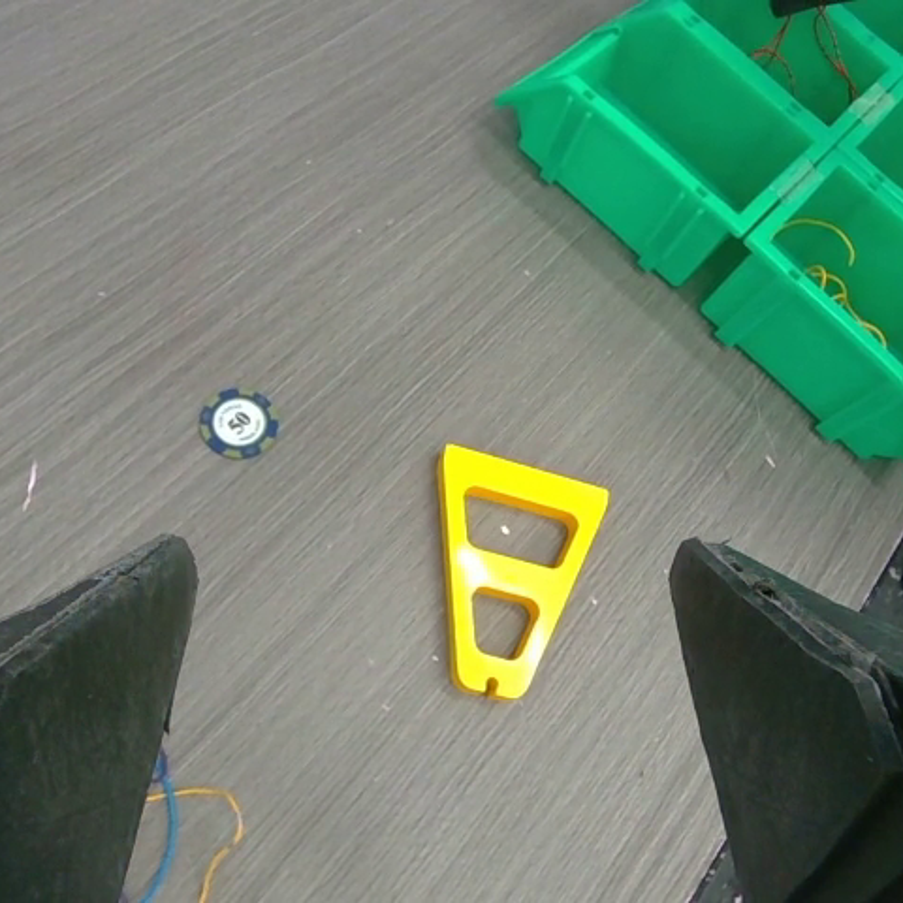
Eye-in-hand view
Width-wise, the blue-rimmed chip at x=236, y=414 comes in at 0.04 m.
